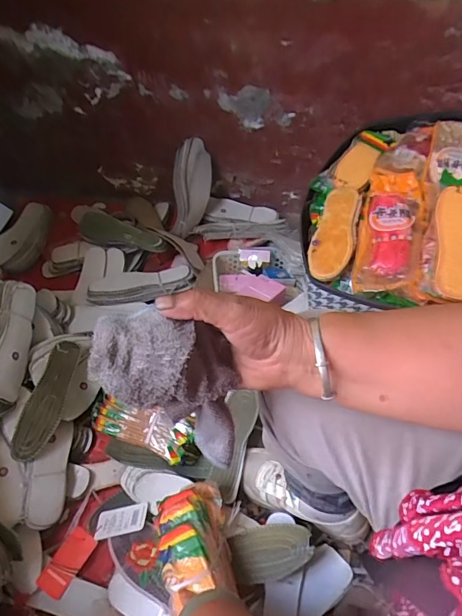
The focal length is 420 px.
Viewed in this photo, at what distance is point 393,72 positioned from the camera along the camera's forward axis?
0.878 m

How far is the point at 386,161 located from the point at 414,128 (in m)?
0.132

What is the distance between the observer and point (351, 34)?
2.692 feet

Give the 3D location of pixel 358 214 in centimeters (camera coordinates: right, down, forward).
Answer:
(20.6, -15.1, 67.3)

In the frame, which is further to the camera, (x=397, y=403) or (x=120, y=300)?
(x=120, y=300)

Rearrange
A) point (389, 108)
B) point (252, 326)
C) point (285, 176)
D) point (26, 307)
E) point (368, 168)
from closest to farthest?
point (252, 326) → point (368, 168) → point (26, 307) → point (389, 108) → point (285, 176)

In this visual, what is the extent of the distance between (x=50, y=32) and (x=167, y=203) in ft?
1.491

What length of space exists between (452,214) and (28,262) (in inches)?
37.82

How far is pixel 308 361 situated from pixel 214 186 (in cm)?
92.9

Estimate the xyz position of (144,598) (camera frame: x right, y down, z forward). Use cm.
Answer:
(-12.7, 42.4, 61.1)

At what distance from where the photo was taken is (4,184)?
118.5 cm

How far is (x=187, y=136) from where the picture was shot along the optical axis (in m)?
1.054

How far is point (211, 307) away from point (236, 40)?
0.801 m

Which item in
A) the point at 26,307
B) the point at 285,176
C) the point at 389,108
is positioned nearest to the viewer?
the point at 26,307

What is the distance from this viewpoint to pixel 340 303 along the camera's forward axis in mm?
614

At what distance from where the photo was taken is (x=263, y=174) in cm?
109.6

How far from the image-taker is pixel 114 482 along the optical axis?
738 mm

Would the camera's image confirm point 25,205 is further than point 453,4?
Yes

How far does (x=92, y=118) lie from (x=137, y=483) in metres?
0.871

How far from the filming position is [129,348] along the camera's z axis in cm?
27.5

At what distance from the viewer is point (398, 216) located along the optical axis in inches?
25.12

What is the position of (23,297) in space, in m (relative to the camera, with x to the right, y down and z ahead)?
(-0.413, -0.022, 0.832)

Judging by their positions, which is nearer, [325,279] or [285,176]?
[325,279]
